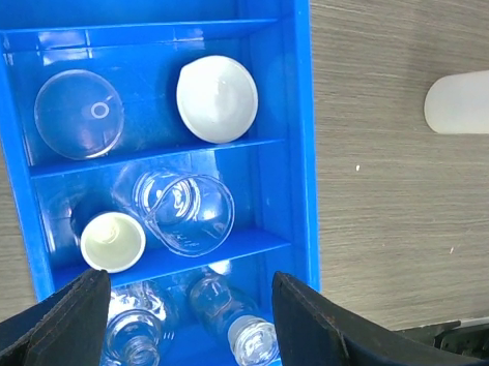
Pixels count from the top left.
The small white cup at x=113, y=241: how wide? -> Around 4.6 cm, I'd say.
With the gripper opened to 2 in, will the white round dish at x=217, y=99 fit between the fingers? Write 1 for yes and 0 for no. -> 0
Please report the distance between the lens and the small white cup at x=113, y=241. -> Its depth is about 29.3 cm.
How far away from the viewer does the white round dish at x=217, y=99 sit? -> It's about 31.4 cm away.
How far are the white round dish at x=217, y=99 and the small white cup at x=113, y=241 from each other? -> Just about 13.4 cm.
